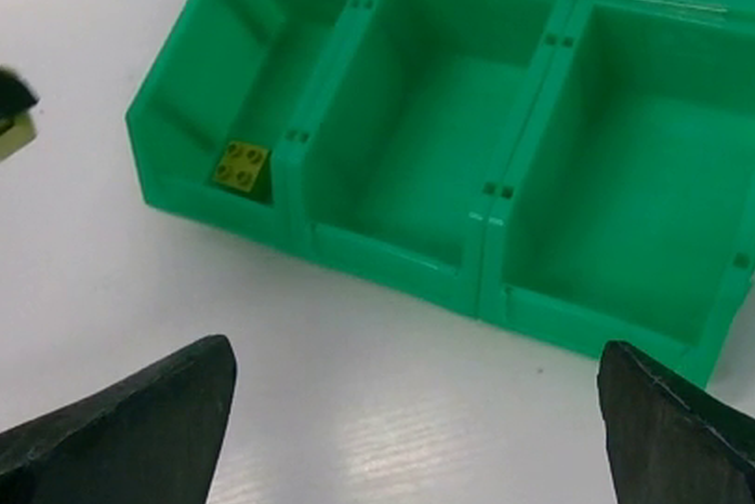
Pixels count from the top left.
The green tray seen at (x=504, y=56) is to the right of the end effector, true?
Yes.
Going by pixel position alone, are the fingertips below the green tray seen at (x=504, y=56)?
Yes.
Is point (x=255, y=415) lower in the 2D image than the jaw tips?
Yes.
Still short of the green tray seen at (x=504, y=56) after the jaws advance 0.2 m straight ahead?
Yes.
